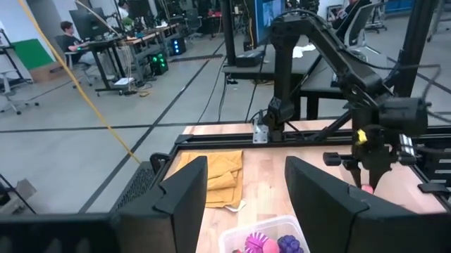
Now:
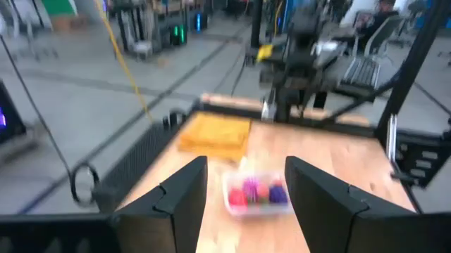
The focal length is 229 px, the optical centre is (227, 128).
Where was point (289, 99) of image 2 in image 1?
[280, 117]
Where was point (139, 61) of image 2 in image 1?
[122, 96]
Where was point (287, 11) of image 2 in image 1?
[259, 21]
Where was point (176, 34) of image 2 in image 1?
[156, 63]
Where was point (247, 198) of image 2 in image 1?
out of view
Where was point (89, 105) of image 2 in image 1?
[77, 153]
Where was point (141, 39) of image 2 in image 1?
[122, 73]
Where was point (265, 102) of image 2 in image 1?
[255, 124]
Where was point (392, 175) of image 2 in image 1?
[420, 186]
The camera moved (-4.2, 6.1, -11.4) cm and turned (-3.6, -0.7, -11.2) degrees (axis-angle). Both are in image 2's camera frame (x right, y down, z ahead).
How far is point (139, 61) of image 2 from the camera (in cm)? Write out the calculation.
In image 1: (122, 96)
Lens distortion: small
With the camera's turn undone = (122, 96) rotated by (3.6, 0.7, 11.2) degrees = (134, 62)
Disparity in x = 134 − 139 = -5 px, too small to triangulate
Depth ≈ 430.9 cm
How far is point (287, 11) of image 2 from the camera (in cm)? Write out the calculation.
In image 1: (259, 21)
Lens distortion: small
With the camera's turn undone = (259, 21) rotated by (3.6, 0.7, 11.2) degrees = (285, 12)
Disparity in x = 285 − 287 = -2 px, too small to triangulate
Depth ≈ 121.1 cm
